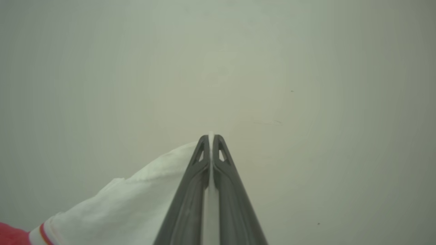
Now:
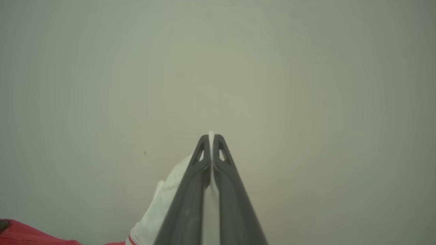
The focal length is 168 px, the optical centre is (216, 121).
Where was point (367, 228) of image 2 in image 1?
[299, 228]
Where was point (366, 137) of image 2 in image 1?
[294, 174]
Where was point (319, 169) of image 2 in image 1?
[271, 192]
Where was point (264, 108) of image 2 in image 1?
[242, 157]
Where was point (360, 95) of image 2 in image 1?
[290, 153]
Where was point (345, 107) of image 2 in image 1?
[283, 159]
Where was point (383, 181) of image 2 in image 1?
[304, 199]
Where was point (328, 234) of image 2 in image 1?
[278, 232]
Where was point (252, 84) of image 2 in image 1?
[236, 144]
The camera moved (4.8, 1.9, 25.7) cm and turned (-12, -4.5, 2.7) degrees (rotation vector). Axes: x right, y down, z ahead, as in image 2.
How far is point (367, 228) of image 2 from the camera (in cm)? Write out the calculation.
Match in image 1: (299, 228)
Lens distortion: too large to triangulate
Estimated depth ≈ 26.2 cm
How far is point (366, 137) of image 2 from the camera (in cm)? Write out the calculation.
Match in image 1: (294, 174)
Lens distortion: too large to triangulate
Estimated depth ≈ 25.2 cm
